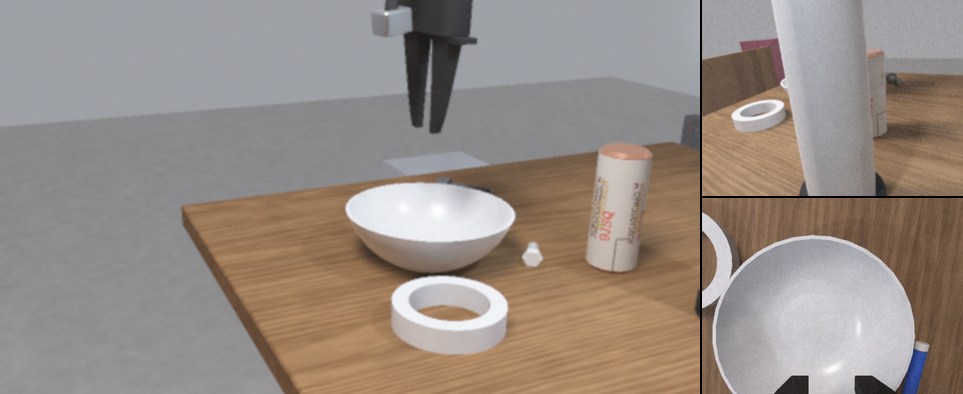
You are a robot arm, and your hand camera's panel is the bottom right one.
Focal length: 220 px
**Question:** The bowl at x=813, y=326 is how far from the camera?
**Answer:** Approx. 0.249 metres.

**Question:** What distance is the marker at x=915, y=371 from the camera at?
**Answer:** Approx. 0.255 metres.

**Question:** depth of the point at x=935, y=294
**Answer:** Approx. 0.265 metres.

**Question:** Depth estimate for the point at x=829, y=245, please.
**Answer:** Approx. 0.198 metres.

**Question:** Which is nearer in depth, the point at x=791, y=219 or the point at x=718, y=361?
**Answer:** The point at x=718, y=361.

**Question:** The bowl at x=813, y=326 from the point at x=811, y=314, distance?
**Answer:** Approx. 0.014 metres.

